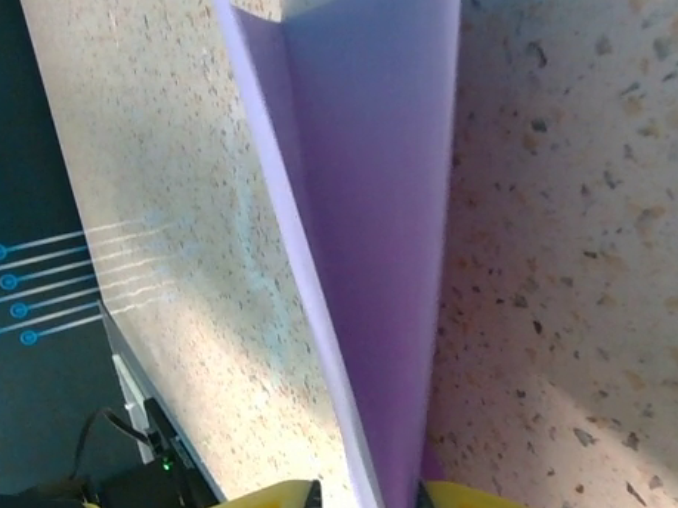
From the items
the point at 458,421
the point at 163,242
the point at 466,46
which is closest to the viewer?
the point at 466,46

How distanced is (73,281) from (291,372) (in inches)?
22.04

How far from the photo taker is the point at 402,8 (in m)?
0.110

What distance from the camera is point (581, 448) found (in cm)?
10.1

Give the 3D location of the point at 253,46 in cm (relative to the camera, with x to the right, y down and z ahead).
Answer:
(-2.1, -5.1, 14.5)

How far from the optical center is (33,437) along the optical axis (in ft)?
2.382

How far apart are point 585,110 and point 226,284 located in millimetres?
193

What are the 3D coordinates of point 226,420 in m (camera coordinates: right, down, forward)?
(-0.063, 0.094, 0.324)

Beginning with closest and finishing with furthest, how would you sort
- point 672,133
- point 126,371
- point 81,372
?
point 672,133
point 126,371
point 81,372

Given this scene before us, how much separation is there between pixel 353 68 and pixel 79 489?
0.419 m

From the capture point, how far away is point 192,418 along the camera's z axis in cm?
40.9

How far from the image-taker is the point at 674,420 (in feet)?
0.273

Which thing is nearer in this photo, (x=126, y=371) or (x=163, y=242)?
(x=163, y=242)

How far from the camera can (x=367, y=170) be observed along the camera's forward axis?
13.2cm

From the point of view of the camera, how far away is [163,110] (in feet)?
0.866

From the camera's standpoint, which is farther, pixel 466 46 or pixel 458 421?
pixel 458 421

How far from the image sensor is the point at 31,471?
738mm

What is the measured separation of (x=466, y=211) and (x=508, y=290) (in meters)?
0.017

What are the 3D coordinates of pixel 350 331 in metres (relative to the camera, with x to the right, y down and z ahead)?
(0.003, 0.021, 0.155)

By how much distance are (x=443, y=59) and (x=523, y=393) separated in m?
0.064

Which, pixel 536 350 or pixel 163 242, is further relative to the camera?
pixel 163 242

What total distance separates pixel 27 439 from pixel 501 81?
0.799m

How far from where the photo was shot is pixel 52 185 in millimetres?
647
